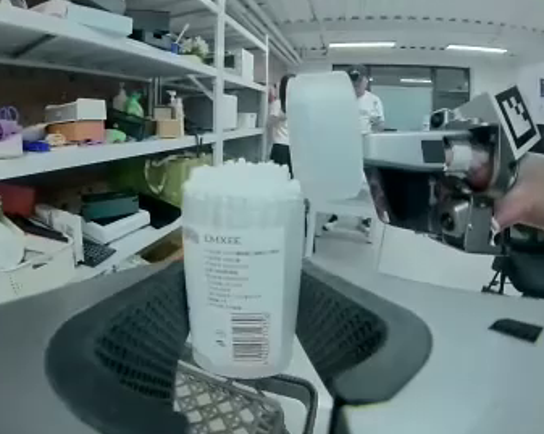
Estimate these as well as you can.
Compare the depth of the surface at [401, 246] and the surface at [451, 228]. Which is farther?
Between the surface at [401, 246] and the surface at [451, 228], the more distant from the lens is the surface at [401, 246].
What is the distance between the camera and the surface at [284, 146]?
The camera sees the surface at [284, 146] at a depth of 88.7in.
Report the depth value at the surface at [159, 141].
The surface at [159, 141] is at a depth of 37.3in.
